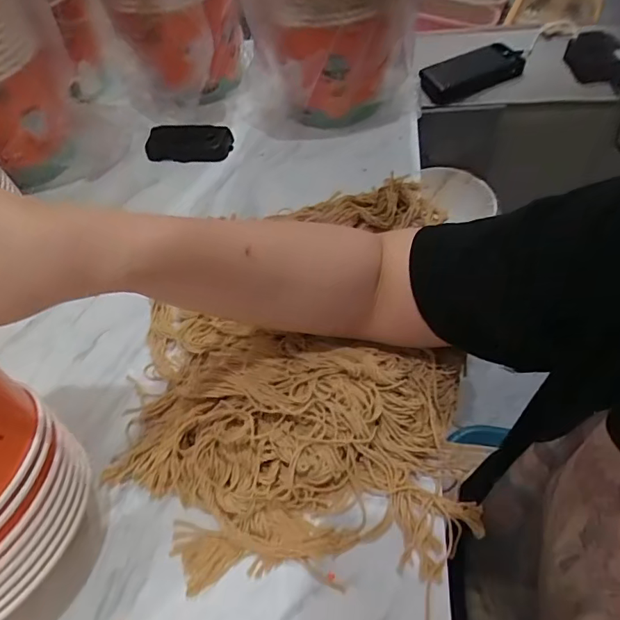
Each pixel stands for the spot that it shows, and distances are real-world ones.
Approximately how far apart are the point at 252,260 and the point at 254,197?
323mm

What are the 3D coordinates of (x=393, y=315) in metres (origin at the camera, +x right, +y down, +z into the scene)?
(0.063, 0.004, 0.364)

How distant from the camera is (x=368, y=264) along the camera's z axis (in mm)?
346

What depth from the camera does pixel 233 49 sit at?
642mm

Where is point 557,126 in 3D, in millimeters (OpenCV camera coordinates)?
(384, -285, 745)

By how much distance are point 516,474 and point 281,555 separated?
188mm

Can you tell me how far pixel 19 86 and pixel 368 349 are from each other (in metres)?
0.45

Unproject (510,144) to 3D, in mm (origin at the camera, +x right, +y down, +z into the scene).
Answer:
(318, -263, 759)

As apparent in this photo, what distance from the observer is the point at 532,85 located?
737mm

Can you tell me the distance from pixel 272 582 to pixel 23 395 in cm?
21.0

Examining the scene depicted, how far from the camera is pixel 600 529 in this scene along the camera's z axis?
0.29 m

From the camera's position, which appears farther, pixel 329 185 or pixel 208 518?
pixel 329 185

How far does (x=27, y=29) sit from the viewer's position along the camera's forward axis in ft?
1.61

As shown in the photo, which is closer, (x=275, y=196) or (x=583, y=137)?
(x=275, y=196)

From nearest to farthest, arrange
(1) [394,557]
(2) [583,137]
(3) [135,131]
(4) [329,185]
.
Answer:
(1) [394,557] < (4) [329,185] < (3) [135,131] < (2) [583,137]

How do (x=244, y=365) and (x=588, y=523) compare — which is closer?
(x=588, y=523)

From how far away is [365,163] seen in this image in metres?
0.57

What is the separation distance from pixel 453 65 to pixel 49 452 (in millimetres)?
750

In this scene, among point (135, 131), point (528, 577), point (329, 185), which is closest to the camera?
point (528, 577)

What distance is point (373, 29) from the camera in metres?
0.50

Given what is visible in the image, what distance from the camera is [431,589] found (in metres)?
0.32

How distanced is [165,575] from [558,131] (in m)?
0.79

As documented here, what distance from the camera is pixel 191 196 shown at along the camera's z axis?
592mm
